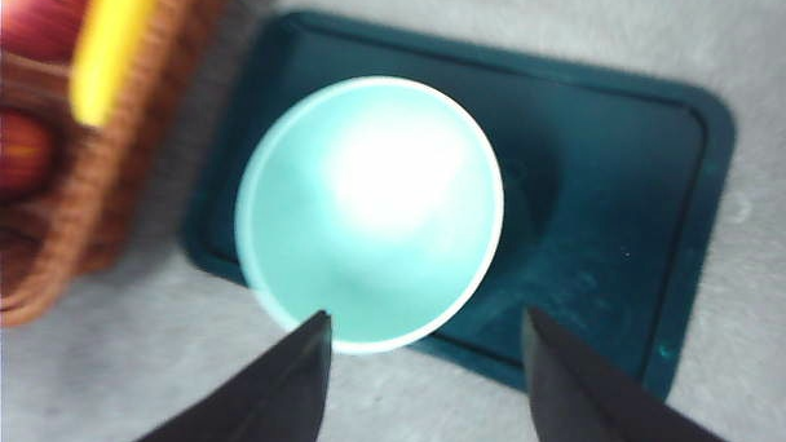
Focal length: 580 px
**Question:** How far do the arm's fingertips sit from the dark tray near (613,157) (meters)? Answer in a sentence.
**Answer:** Measured from the fingertips, the dark tray near (613,157) is 0.191 meters away.

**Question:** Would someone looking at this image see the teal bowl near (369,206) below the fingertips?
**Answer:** No.

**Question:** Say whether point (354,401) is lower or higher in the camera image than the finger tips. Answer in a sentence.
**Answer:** In the camera image, point (354,401) appears lower than the finger tips.

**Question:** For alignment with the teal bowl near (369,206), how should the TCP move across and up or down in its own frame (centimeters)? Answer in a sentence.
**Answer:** The alignment correction needed for the teal bowl near (369,206) in the gripper frame is 3.0 centimeters to the left and 4.9 centimeters down.

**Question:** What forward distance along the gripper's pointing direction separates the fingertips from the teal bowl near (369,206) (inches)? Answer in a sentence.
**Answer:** Only counting the approach direction, the teal bowl near (369,206) is forward of the fingertip plane by 7.2 inches.

